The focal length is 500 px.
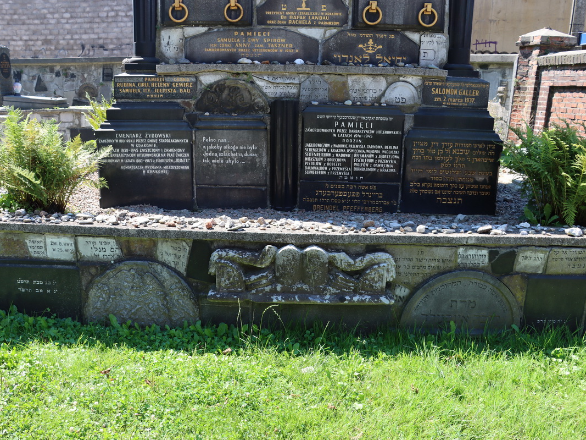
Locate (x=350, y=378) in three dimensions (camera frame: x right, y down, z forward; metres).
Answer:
(0.36, 1.00, 3.17)

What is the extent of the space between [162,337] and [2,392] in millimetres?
1074

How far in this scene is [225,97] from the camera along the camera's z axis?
4789mm

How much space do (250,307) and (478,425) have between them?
1.75 metres

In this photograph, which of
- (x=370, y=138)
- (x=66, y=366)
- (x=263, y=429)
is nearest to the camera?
(x=263, y=429)

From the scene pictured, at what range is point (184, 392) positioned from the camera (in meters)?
2.94

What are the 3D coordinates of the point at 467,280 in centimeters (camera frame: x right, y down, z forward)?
(130, 45, 374)

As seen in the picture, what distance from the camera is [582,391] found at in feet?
10.2

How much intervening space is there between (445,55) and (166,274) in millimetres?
3451

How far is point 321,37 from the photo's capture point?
4.91 metres

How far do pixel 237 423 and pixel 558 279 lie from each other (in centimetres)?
258

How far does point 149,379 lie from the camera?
3065mm

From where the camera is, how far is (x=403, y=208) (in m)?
4.85

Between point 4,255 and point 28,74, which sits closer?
point 4,255

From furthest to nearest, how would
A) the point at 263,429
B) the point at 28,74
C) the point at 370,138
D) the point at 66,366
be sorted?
1. the point at 28,74
2. the point at 370,138
3. the point at 66,366
4. the point at 263,429

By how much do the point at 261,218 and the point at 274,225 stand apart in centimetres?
12

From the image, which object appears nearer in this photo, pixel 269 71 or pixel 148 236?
pixel 148 236

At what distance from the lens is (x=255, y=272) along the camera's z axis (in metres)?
3.74

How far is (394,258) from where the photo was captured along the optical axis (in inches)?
148

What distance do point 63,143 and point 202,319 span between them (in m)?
2.80

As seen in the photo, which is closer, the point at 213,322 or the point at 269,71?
the point at 213,322

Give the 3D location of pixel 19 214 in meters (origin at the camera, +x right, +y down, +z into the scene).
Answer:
(-2.23, -0.05, 4.05)

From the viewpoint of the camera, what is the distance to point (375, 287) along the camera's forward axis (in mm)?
3682
